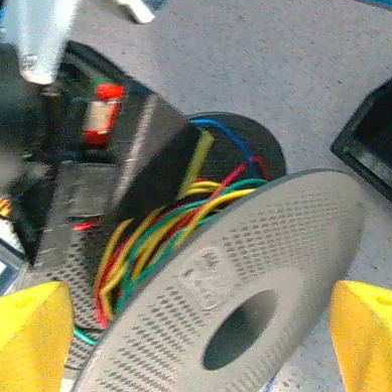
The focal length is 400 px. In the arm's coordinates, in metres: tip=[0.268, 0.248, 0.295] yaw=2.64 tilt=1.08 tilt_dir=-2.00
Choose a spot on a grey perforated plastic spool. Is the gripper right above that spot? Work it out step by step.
Grey perforated plastic spool: pixel (294, 232)
Going straight down, the gripper lands at: (239, 378)
Offset right in the image ≈ 0.033 m
Offset up in the image ≈ 0.051 m
Image right, in the arm's axes = (cos(yaw), sin(yaw)) = (cos(2.64), sin(2.64)) = (-0.877, 0.481)
Image up, in the arm's axes = (-sin(yaw), cos(yaw)) = (-0.481, -0.877)
Move = offset right * image right + offset up * image up = 0.033 * (-0.877, 0.481) + 0.051 * (-0.481, -0.877) = (-0.053, -0.029) m
New position = tip + move = (0.268, 0.248) + (-0.053, -0.029) = (0.215, 0.219) m
Distance to move = sqrt((-0.053)^2 + (-0.029)^2) = 0.060 m
Lined up (within 0.02 m)? 0.060 >= 0.02, so no
